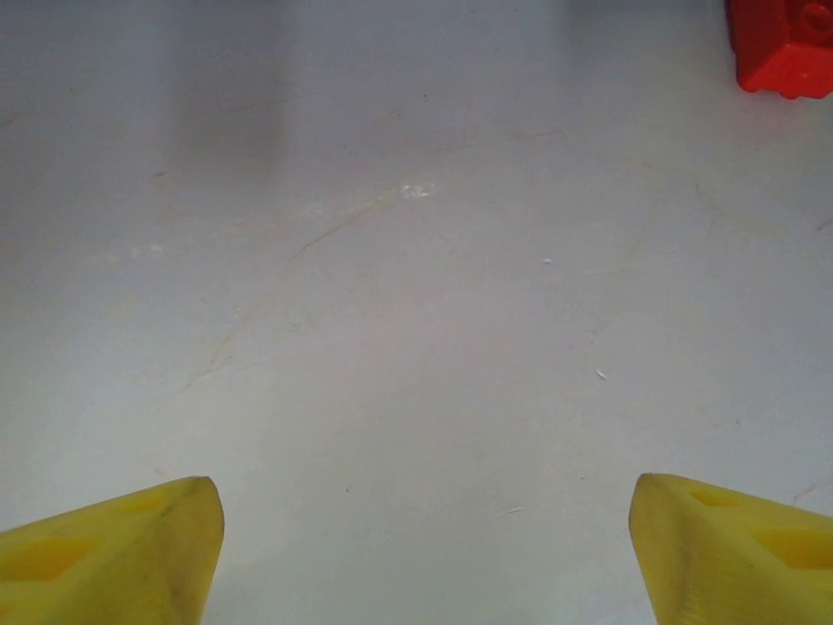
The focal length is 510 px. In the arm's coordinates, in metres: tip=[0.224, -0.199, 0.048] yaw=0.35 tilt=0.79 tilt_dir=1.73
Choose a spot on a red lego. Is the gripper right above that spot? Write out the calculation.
Red lego: pixel (782, 38)
Going straight down, the gripper lands at: (400, 498)
Gap right in the image ≈ 0.121 m
Gap up in the image ≈ 0.138 m
Image right, in the arm's axes = (cos(yaw), sin(yaw)) = (cos(0.35), sin(0.35)) = (0.939, 0.343)
Image up, in the arm's axes = (-sin(yaw), cos(yaw)) = (-0.343, 0.939)
Move = gap right * image right + gap up * image up = 0.121 * (0.939, 0.343) + 0.138 * (-0.343, 0.939) = (0.066, 0.171) m
Goal = tip + move = (0.224, -0.199) + (0.066, 0.171) = (0.290, -0.028) m
Length of the move = sqrt(0.066^2 + 0.171^2) = 0.183 m
Lined up (within 0.02 m)? 0.183 >= 0.02, so no
